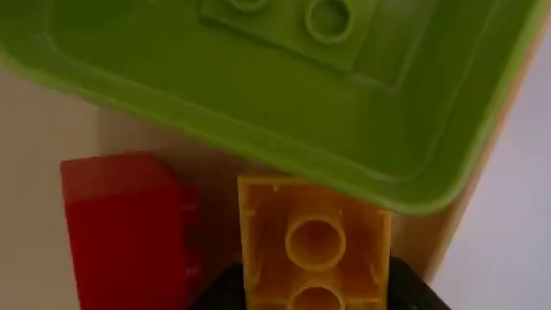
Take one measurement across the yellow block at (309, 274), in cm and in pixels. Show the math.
Actual size ≈ 3.1 cm
Endpoints: (244, 274), (388, 274)
Size in the image = 388 - 244 = 144 px
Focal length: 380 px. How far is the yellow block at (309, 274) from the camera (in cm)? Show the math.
Distance = focal length × actual size / size in the image = 380 × 3.1 / 144 = 8.2 cm
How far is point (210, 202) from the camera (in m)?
0.101
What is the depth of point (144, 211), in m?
0.075
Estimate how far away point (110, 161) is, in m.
0.089
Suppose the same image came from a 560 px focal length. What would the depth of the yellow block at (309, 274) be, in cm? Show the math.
Distance = focal length × actual size / size in the image = 560 × 3.1 / 144 = 12.1 cm
